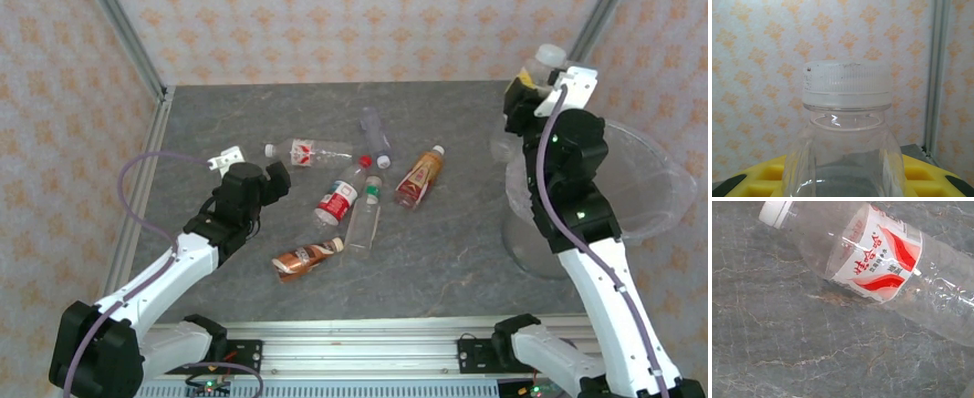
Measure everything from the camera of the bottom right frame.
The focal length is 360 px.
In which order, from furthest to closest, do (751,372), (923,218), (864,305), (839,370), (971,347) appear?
(923,218)
(971,347)
(864,305)
(839,370)
(751,372)

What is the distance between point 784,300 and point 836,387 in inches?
2.91

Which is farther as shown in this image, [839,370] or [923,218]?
[923,218]

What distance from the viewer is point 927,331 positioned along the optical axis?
1.091 feet

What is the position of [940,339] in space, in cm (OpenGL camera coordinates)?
(8.3, -3.3, -33.5)

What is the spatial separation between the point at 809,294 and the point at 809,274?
0.018 metres

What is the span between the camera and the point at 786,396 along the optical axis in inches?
10.07

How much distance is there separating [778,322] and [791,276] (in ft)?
0.136

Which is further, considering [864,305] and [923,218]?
[923,218]

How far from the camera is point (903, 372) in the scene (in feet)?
1.002

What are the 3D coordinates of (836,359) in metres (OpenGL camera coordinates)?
(-0.006, -0.045, -0.283)

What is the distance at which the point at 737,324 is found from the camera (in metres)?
0.258

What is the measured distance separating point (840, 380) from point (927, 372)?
0.079m

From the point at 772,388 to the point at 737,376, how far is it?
2.6 cm

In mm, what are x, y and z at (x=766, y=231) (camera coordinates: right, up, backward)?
(-65, 58, -298)

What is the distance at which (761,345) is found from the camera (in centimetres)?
26.0

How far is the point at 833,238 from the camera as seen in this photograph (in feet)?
0.849

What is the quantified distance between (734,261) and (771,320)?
0.055m

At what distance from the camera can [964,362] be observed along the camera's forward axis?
337mm

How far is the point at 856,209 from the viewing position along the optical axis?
0.266 metres

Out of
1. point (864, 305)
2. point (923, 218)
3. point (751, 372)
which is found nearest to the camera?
point (751, 372)

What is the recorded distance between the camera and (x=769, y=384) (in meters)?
0.253

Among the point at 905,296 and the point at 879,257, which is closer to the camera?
the point at 879,257
